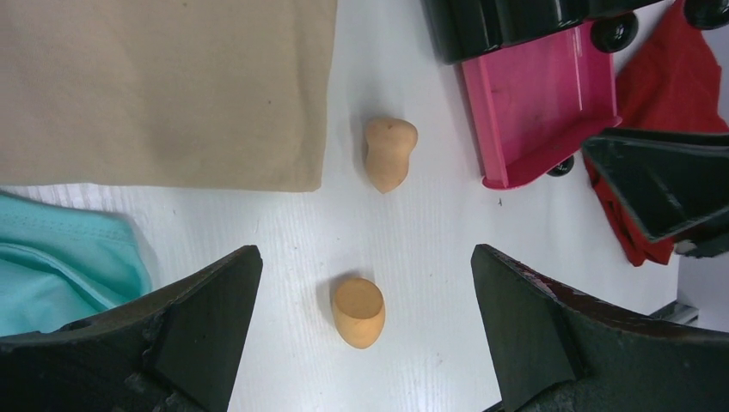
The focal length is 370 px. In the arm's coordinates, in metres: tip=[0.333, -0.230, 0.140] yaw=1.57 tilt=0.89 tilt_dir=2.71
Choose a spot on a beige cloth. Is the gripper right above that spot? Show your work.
Beige cloth: at (162, 92)
Where the gripper would land: (281, 218)
Error right in the image ~ -0.071 m
Error up in the image ~ 0.077 m
Image right, in the arm's axes = (cos(yaw), sin(yaw)) = (cos(1.57), sin(1.57)) = (0.001, 1.000)
Image up, in the arm's axes = (-sin(yaw), cos(yaw)) = (-1.000, 0.001)
Move = error right * image right + error up * image up = -0.071 * (0.001, 1.000) + 0.077 * (-1.000, 0.001) = (-0.077, -0.071) m
New position = tip + move = (0.333, -0.230) + (-0.077, -0.071) = (0.256, -0.301) m
Length of the move = sqrt((-0.077)**2 + (-0.071)**2) = 0.105 m
Lined up (within 0.02 m)? 0.105 >= 0.02, so no
